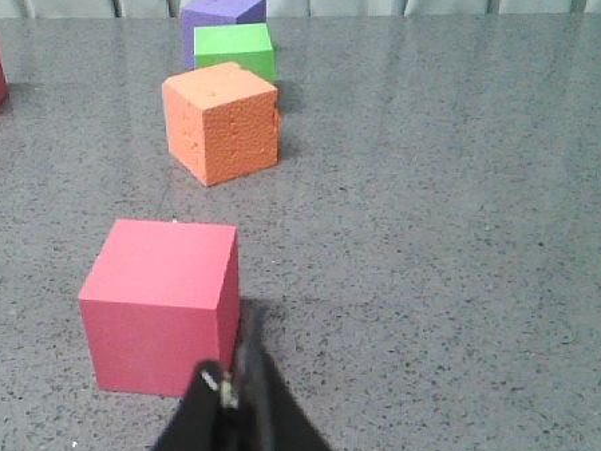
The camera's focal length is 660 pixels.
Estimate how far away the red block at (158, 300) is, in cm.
31.4
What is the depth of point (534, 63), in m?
0.607
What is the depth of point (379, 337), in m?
0.339
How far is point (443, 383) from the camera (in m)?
0.314
